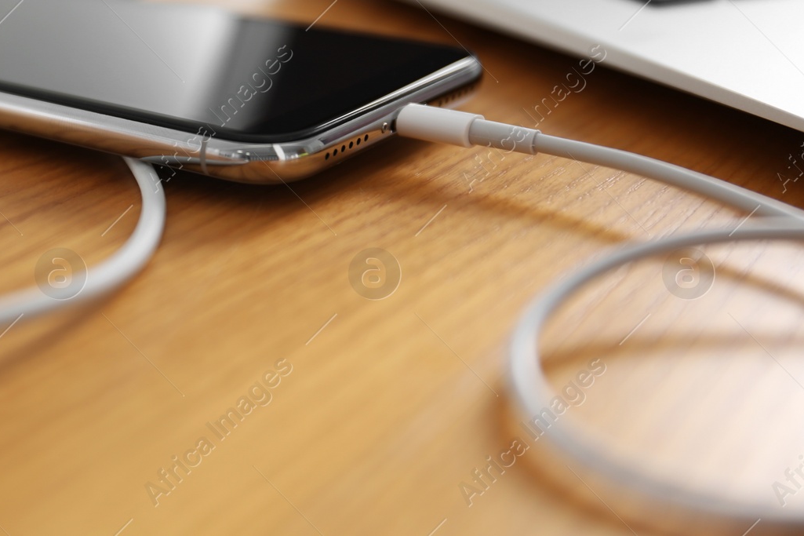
(1) what depth is the smartphone at
1: 3.2 inches
2: 14.9 inches
3: 5.4 inches
4: 9.0 inches
Solution: 4: 9.0 inches
